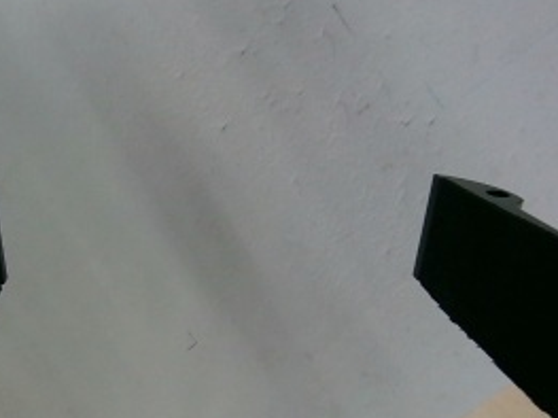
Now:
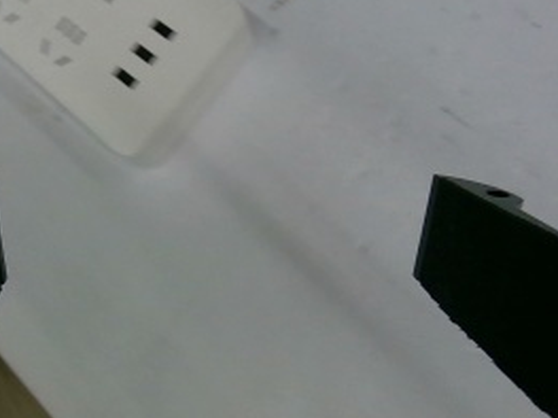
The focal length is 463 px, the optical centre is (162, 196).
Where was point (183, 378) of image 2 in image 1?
[13, 228]
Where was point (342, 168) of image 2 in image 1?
[224, 41]
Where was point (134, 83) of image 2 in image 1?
out of view
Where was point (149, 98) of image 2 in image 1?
out of view
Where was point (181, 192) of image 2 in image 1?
[48, 25]
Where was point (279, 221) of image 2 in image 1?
[147, 82]
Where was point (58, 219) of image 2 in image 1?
out of view
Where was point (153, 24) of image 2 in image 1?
out of view
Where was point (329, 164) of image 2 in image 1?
[213, 34]
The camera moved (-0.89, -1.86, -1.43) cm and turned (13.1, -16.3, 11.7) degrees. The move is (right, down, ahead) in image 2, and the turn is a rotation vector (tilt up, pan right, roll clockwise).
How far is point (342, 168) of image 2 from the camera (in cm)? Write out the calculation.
In image 1: (224, 41)
Lens distortion: small
With the camera's turn undone = (224, 41) rotated by (-13.1, 16.3, -11.7) degrees = (336, 122)
Parallax in y = 122 - 168 = -46 px
Pixels from centre = 122 - 196 = -74 px
Depth = (focal length * move down - pixels from centre * move ahead) / parallax = (463 * (-1.86) - (-74) * (-1.43)) / (-46) = (-861.18 - 105.82) / (-46) = -967 / (-46) = 21.0 cm
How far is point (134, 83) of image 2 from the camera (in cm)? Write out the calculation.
In image 1: out of view, so can't triangulate
Estimated depth ≈ 21.4 cm
